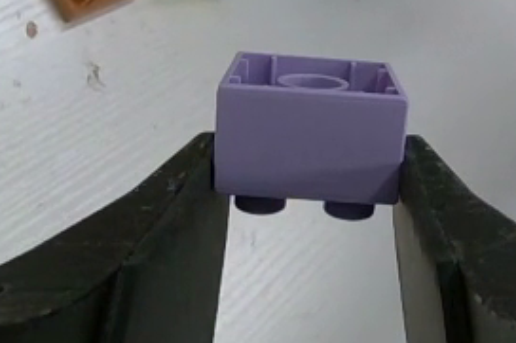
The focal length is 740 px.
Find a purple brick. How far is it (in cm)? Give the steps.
Location: (313, 129)
Edges: (216, 127), (403, 142)
Span in pixels = sqrt((403 - 216)**2 + (142 - 127)**2) = 188 px
Real span ~ 3.2 cm
Depth = focal length * real span / span in pixels = 740 * 3.2 / 188 = 12.6 cm
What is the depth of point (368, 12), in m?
0.364
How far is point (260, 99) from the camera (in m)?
0.125
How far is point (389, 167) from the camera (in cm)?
12.7
